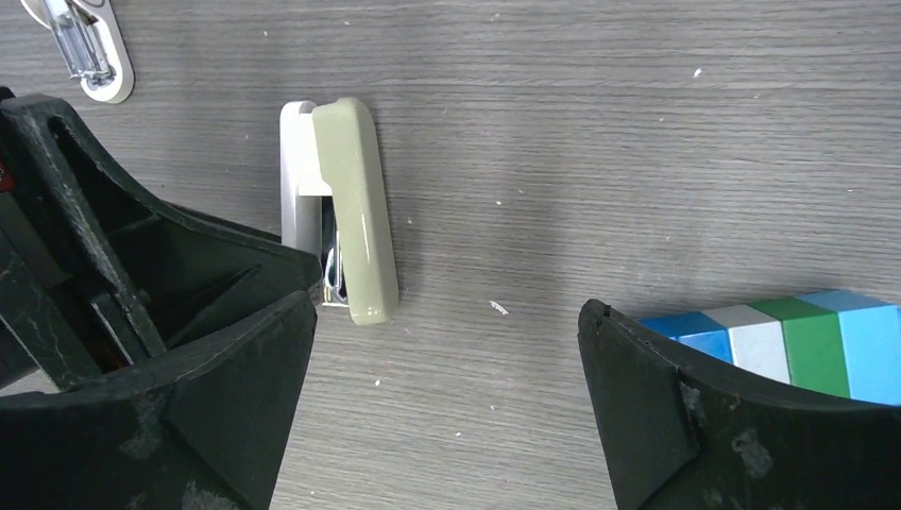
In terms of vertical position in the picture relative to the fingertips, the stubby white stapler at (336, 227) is further up.
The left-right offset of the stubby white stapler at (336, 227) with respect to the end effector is 5.2 cm to the left.
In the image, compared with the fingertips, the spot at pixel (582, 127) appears higher.
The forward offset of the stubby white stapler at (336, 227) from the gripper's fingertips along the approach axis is 6.4 cm.
